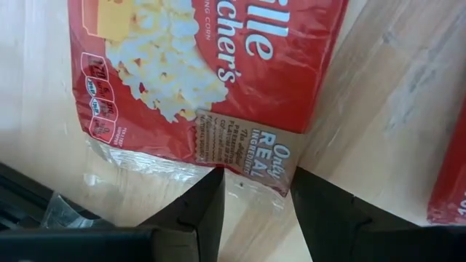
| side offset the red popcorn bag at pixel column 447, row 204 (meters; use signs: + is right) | 0.069 |
